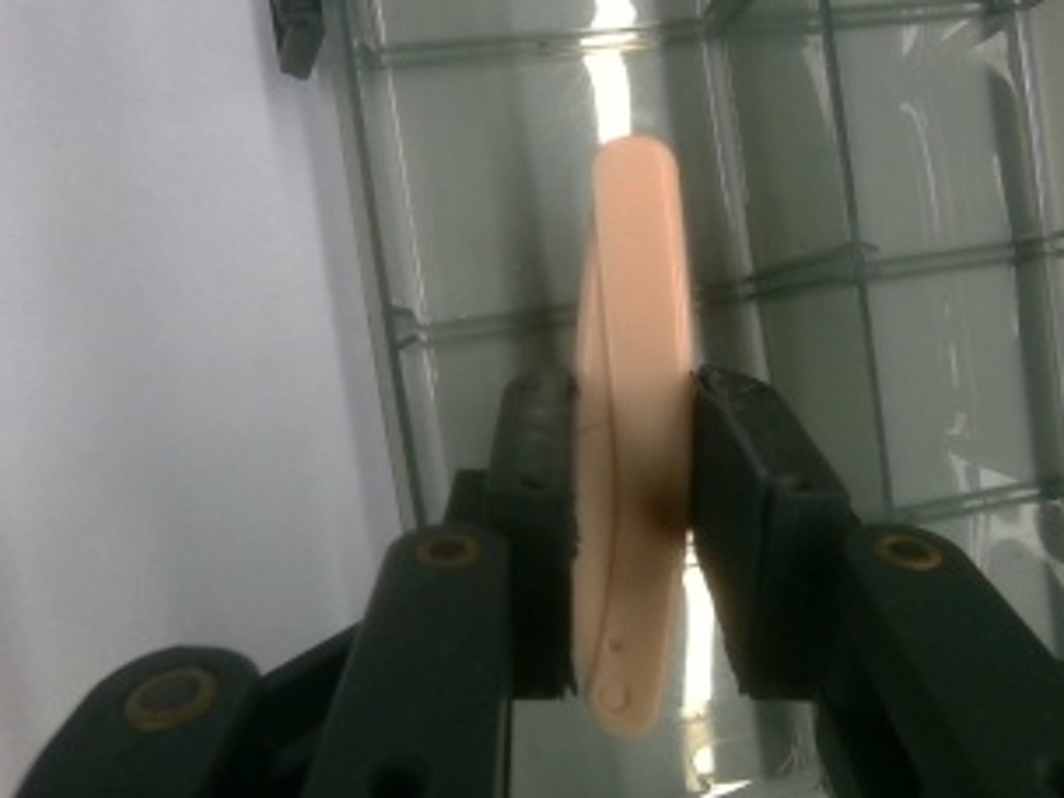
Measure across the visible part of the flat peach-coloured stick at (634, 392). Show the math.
Physical size ~ 7.1 cm
Opposite edges: (629, 733), (638, 134)
Size in the image = sqrt((638 - 629)**2 + (733 - 134)**2) = 599 px
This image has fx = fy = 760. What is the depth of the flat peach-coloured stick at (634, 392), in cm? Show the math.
Distance = focal length * physical size / size in the image = 760 * 7.1 / 599 = 9.0 cm
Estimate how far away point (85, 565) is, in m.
0.128
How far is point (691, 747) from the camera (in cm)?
14.4
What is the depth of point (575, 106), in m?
0.136
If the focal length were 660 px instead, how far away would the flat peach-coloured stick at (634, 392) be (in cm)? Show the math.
Distance = focal length * physical size / size in the image = 660 * 7.1 / 599 = 7.8 cm
